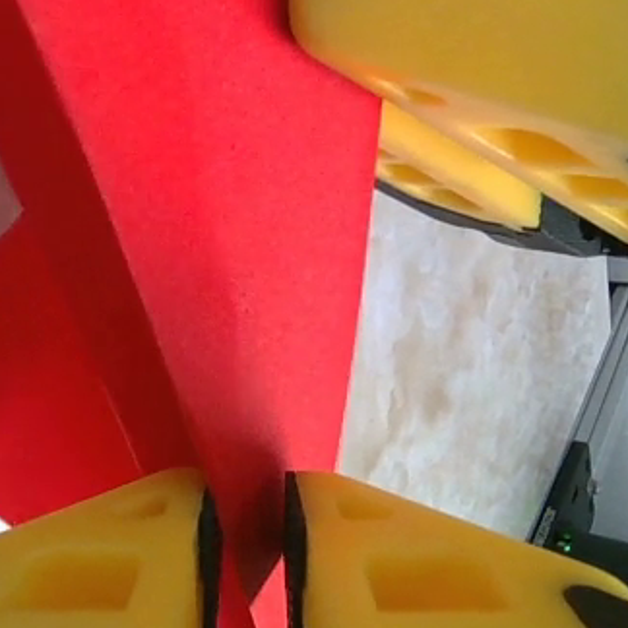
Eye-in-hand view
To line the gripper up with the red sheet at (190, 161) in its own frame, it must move 4 cm up.
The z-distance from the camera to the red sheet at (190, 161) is 8 cm.
